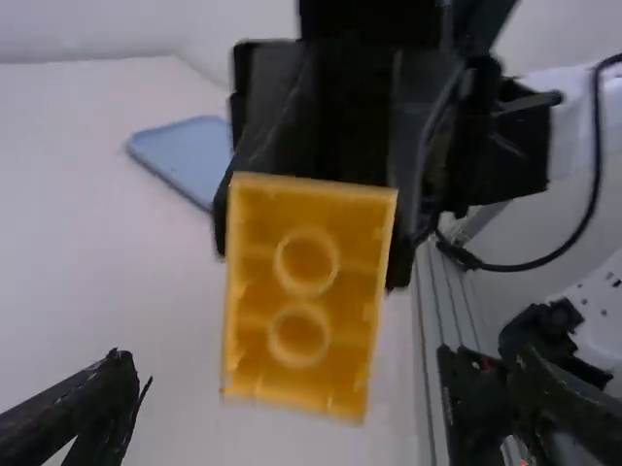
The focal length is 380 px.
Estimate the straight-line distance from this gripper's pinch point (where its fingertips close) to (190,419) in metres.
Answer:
0.25

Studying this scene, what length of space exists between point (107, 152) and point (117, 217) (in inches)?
4.61

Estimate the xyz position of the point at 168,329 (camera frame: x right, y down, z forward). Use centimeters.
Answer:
(-13.6, 8.4, 34.1)

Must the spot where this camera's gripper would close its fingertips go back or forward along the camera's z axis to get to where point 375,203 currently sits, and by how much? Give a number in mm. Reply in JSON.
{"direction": "back", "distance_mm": 28}

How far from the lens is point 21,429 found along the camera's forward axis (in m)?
0.06

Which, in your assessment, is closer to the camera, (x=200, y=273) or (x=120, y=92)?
(x=200, y=273)

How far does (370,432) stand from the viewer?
394mm

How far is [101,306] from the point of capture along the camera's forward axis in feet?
1.04

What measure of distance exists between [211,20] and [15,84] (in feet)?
1.52

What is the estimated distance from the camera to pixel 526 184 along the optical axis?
219mm

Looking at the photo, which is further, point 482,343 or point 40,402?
point 482,343

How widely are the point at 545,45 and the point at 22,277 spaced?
86.0 cm

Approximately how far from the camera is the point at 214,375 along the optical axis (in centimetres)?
33.5

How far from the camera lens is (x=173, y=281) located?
0.38m

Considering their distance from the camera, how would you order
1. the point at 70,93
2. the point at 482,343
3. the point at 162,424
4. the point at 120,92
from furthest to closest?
the point at 482,343 > the point at 120,92 > the point at 70,93 > the point at 162,424

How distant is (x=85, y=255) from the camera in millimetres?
344

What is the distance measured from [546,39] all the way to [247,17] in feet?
1.93

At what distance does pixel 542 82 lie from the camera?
23.5 cm

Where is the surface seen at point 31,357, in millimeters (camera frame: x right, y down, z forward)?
(-200, 84, 261)

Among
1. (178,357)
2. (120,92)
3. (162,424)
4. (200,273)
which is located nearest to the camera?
(162,424)

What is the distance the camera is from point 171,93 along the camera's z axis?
27.24 inches

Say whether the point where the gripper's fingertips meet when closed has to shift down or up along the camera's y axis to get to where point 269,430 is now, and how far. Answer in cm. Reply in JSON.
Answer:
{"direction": "down", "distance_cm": 13.5}

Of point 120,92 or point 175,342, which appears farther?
point 120,92

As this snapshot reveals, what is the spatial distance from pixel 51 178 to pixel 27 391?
22.9cm

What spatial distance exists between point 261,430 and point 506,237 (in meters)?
0.71

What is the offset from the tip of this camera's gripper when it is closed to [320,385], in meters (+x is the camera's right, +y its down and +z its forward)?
(0.000, -0.006, -0.022)

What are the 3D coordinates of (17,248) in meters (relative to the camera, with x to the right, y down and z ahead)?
(-0.251, 0.009, 0.311)
